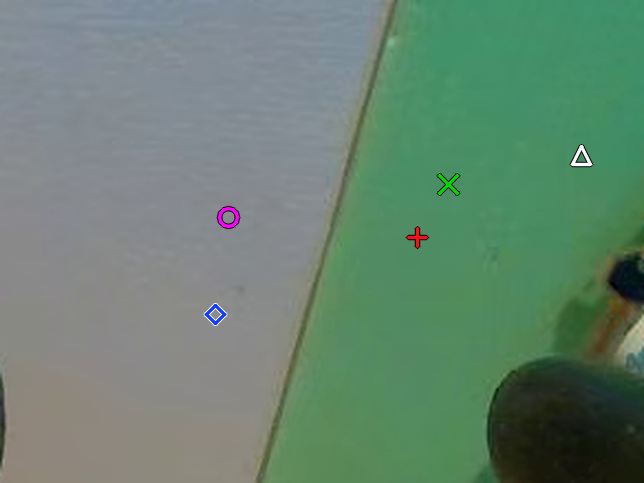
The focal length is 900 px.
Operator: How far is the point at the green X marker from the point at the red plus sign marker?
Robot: 22 millimetres
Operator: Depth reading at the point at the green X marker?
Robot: 278 millimetres
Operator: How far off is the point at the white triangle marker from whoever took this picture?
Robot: 272 millimetres
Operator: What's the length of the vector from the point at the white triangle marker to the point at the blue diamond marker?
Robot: 131 millimetres
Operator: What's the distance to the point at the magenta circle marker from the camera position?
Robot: 290 millimetres
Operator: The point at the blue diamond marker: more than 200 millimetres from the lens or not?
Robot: yes
